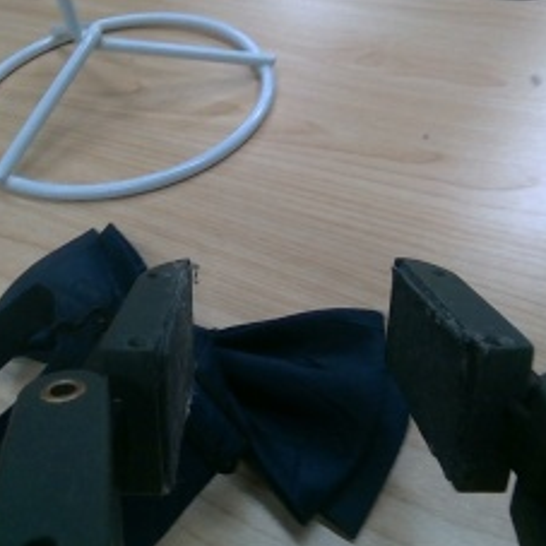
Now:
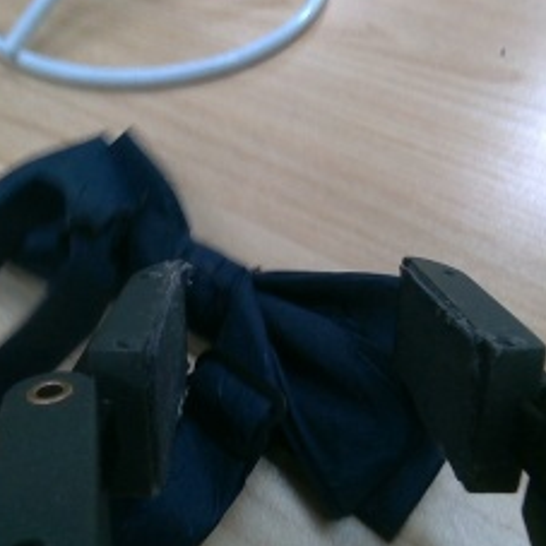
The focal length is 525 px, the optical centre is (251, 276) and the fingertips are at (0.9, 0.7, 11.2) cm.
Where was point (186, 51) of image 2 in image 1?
[153, 160]
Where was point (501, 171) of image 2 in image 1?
[430, 243]
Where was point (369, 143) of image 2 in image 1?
[314, 228]
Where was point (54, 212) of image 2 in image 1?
[44, 317]
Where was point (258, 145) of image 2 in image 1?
[218, 239]
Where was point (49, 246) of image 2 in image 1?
[41, 341]
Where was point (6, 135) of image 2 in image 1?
[0, 251]
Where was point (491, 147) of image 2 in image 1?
[420, 223]
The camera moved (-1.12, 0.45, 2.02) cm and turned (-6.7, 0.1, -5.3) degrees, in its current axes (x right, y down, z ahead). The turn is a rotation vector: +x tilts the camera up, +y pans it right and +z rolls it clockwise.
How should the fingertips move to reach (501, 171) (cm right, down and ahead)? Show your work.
Same point in image 1: (430, 243)
Lens distortion: small
Without the rotation = (430, 243) rotated by (6.7, -0.1, 5.3) degrees = (436, 198)
Disparity in x = 436 - 501 = -65 px
Pixels from centre = 436 - 251 = 185 px
Depth = (focal length * move right - pixels from centre * move ahead) / disparity = (525 * (-1.12) - 185 * 2.02) / (-65) = (-588 - 373.7) / (-65) = -961.7 / (-65) = 14.8 cm
Right of the camera = (x - centre x) * depth / focal length = (501 - 251) * 14.8 / 525 = 7.0 cm
Down from the camera = (y - centre y) * depth / focal length = (171 - 276) * 14.8 / 525 = -3.0 cm
Offset = (right, down, depth) - fingertips = (7.0, -3.0, 14.8) - (0.9, 0.7, 11.2) = (6.1, -3.7, 3.6) cm
Between the fingers? no
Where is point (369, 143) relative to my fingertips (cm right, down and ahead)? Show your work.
Same point in image 1: (314, 228)
Lens distortion: small
Without the rotation = (314, 228) rotated by (6.7, -0.1, 5.3) degrees = (321, 171)
Disparity in x = 321 - 369 = -48 px
Pixels from centre = 321 - 251 = 70 px
Depth = (focal length * move right - pixels from centre * move ahead) / disparity = (525 * (-1.12) - 70 * 2.02) / (-48) = (-588 - 141.4) / (-48) = -729.4 / (-48) = 15.2 cm
Right of the camera = (x - centre x) * depth / focal length = (369 - 251) * 15.2 / 525 = 3.4 cm
Down from the camera = (y - centre y) * depth / focal length = (143 - 276) * 15.2 / 525 = -3.9 cm
Offset = (right, down, depth) - fingertips = (3.4, -3.9, 15.2) - (0.9, 0.7, 11.2) = (2.5, -4.6, 4.0) cm
Between the fingers? no
